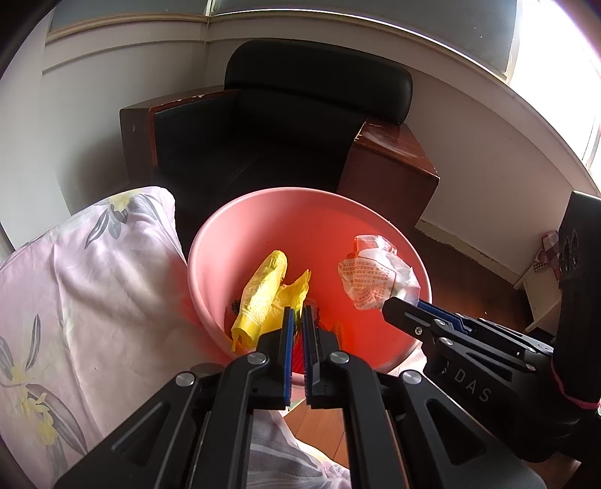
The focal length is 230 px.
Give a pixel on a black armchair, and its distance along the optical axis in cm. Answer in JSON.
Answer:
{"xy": [285, 143], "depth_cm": 83.3}

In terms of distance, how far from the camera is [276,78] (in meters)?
0.752

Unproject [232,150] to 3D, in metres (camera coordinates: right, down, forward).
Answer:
(-0.222, -0.351, 0.696)

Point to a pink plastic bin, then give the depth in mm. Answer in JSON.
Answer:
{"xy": [262, 210], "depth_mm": 264}

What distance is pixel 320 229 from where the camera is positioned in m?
0.301

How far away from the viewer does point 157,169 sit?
0.573m

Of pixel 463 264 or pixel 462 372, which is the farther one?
pixel 463 264

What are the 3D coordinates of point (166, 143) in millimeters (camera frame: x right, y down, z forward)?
(-411, -348, 572)

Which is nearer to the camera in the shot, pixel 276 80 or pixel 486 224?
pixel 276 80

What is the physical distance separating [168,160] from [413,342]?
2.517 feet

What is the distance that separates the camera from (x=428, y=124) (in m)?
0.823

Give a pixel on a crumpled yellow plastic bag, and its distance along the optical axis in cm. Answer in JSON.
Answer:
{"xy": [262, 293], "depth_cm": 14.5}

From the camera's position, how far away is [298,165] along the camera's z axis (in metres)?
0.694

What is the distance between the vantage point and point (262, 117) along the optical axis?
80.8 centimetres

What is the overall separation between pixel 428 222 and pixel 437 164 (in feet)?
1.187

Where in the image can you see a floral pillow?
(86,301)

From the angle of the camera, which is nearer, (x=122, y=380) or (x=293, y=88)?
(x=122, y=380)

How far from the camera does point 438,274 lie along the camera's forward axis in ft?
3.340

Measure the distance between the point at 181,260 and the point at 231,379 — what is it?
7.82 inches

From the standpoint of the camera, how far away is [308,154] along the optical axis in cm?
78.7

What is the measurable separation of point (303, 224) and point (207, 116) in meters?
0.692
